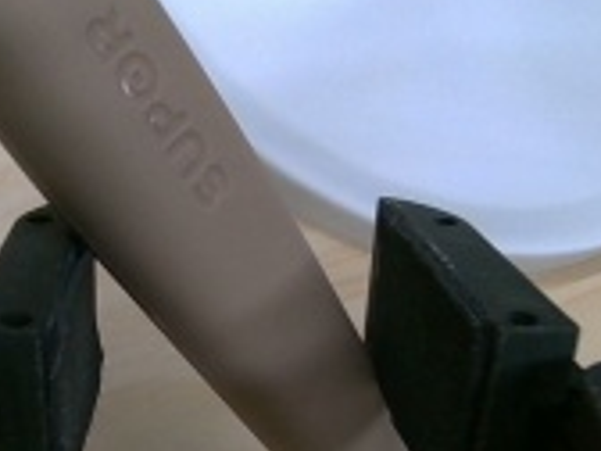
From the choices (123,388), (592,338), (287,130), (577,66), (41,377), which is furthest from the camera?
(577,66)

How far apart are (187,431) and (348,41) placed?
0.102 metres

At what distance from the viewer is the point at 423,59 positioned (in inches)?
8.02

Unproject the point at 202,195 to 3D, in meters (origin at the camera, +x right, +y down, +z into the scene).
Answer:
(-0.011, -0.003, 0.087)

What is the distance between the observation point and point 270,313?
0.094m

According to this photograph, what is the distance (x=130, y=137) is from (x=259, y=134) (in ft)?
0.310

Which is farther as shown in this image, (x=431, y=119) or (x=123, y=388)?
(x=431, y=119)

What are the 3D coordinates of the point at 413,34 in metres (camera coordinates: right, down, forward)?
(0.027, -0.048, 0.206)

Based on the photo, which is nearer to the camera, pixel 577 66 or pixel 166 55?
pixel 166 55

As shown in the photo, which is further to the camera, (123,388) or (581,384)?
(123,388)

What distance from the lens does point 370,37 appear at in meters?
0.199

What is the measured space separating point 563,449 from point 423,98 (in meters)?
0.129

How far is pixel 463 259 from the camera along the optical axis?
0.095 m

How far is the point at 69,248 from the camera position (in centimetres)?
9.1

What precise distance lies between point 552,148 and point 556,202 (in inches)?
0.61

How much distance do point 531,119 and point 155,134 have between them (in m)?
0.148

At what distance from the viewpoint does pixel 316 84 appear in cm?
18.7

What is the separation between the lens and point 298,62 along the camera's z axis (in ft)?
0.615

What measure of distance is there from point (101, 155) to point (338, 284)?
105mm

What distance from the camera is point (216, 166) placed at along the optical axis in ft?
0.289

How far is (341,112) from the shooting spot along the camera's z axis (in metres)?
0.187

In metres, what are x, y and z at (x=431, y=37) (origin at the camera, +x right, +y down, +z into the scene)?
(0.032, -0.048, 0.208)

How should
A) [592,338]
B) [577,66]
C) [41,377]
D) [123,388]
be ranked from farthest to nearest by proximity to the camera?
[577,66], [592,338], [123,388], [41,377]
